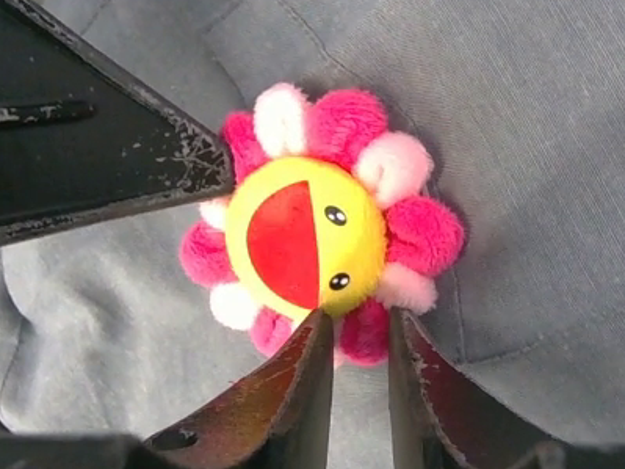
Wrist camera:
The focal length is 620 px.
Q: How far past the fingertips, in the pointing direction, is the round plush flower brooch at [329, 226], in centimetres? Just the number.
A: 0.8
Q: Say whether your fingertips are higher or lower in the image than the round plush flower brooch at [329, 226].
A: lower
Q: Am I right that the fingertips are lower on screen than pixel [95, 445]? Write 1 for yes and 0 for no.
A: 0
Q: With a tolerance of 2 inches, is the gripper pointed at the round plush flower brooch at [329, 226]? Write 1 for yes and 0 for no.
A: 1
